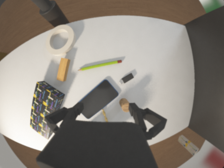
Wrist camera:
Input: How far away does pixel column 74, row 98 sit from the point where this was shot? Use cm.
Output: 28.3 cm.
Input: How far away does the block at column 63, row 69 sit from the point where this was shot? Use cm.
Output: 24.7 cm.
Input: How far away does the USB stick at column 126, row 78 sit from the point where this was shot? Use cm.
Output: 28.2 cm.
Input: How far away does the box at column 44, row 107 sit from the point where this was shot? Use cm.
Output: 23.2 cm.
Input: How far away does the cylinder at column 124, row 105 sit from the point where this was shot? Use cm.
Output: 24.6 cm.
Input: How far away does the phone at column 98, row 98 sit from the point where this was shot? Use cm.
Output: 28.3 cm.
